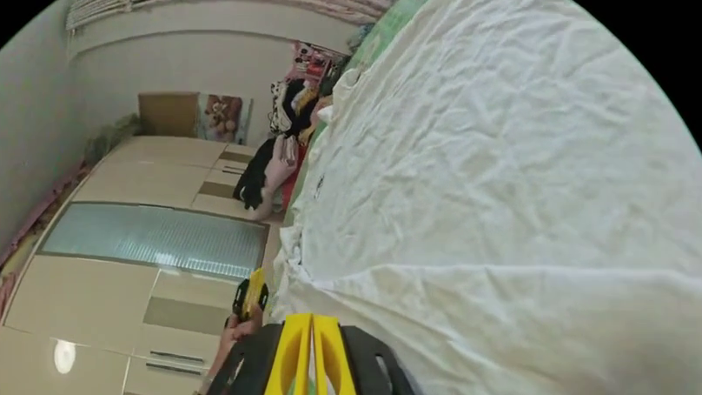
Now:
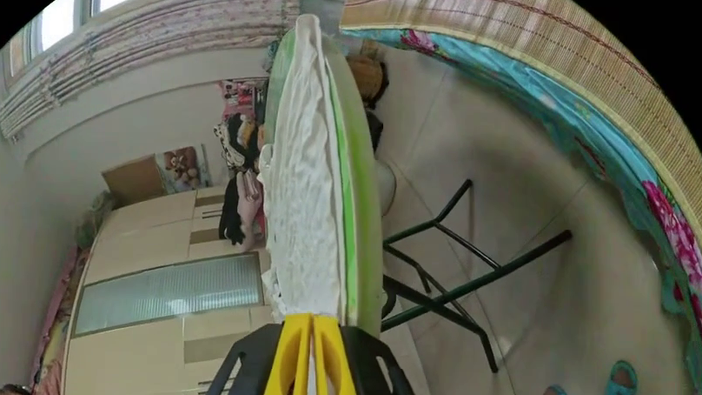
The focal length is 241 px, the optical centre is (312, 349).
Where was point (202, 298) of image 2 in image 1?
[190, 256]
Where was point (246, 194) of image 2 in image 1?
[281, 156]
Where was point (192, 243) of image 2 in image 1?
[201, 192]
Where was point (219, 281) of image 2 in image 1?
[216, 242]
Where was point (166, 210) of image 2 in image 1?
[188, 153]
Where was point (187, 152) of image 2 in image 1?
[233, 102]
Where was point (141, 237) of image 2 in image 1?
[150, 170]
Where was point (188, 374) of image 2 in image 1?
[144, 337]
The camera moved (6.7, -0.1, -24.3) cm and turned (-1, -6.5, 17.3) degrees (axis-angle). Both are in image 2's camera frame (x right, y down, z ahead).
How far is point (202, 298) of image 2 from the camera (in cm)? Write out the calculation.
Match in image 1: (190, 256)
Lens distortion: too large to triangulate
Depth by eye ~ 152.1 cm
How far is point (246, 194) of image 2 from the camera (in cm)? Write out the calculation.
Match in image 1: (281, 156)
Lens distortion: too large to triangulate
Depth by eye ~ 134.0 cm
